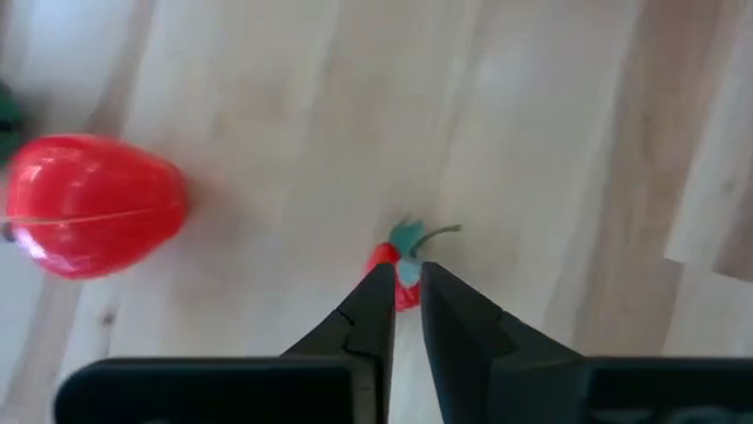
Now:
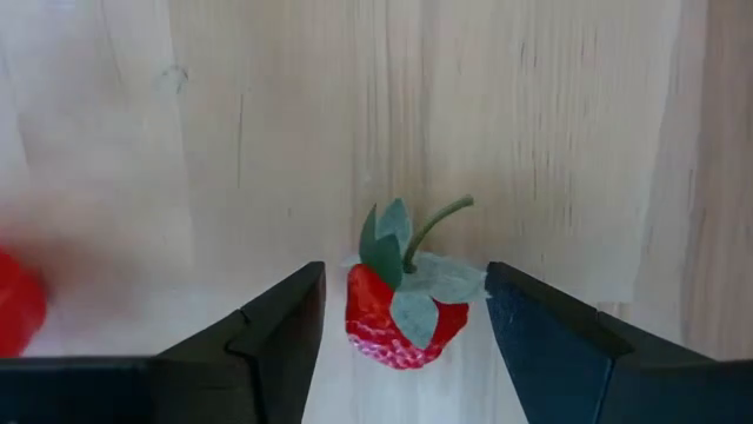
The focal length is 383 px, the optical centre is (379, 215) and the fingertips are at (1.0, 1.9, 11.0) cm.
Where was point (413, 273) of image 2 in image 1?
[414, 257]
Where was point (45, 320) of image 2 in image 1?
[182, 226]
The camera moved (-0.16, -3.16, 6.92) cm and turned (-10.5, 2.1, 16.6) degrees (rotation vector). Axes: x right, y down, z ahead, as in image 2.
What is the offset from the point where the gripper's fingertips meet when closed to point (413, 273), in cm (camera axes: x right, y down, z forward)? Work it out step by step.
In image 1: (414, 257)
Lens distortion: small
Without the rotation = (414, 257) rotated by (10.5, -2.1, -16.6) degrees = (400, 178)
Parallax in y = 178 − 273 = -95 px
Pixels from centre = 178 − 215 = -37 px
Depth = (focal length × move down − pixels from centre × move ahead) / parallax = (383 × (-3.16) − (-37) × 6.92) / (-95) = (-1210.28 − (-256.04)) / (-95) = -954.24 / (-95) = 10.0 cm
Right of the camera = (x − centre x) × depth / focal length = (413 − 379) × 10.0 / 383 = 0.9 cm
Down from the camera = (y − centre y) × depth / focal length = (273 − 215) × 10.0 / 383 = 1.5 cm
Offset = (right, down, depth) − fingertips = (0.9, 1.5, 10.0) − (1.0, 1.9, 11.0) = (-0.1, -0.4, -1.0) cm
Between the fingers? yes
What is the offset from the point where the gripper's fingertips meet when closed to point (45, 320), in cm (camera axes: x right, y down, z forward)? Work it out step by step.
In image 1: (182, 226)
Lens distortion: small
Without the rotation = (182, 226) rotated by (10.5, -2.1, -16.6) degrees = (166, 215)
Parallax in x = 166 − 45 = 121 px
Pixels from centre = 166 − 379 = -213 px
Depth = (focal length × move right − pixels from centre × move ahead) / parallax = (383 × (-0.16) − (-213) × 6.92) / 121 = (-61.28 − (-1473.96)) / 121 = 1412.68 / 121 = 11.7 cm
Right of the camera ≈ -10.4 cm
Down from the camera ≈ 3.3 cm
Offset = (right, down, depth) − fingertips = (-10.4, 3.3, 11.7) − (1.0, 1.9, 11.0) = (-11.4, 1.4, 0.7) cm
Between the fingers? no
